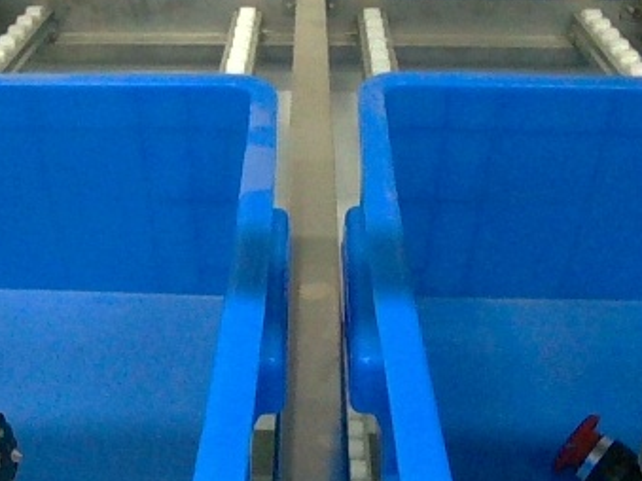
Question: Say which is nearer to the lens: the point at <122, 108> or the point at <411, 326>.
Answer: point at <411, 326>

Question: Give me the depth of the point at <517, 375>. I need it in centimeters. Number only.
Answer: 47.3

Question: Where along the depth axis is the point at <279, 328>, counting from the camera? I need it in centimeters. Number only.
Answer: 29.5

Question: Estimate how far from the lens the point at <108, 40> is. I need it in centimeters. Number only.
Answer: 101.9

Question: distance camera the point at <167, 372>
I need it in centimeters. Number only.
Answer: 46.2

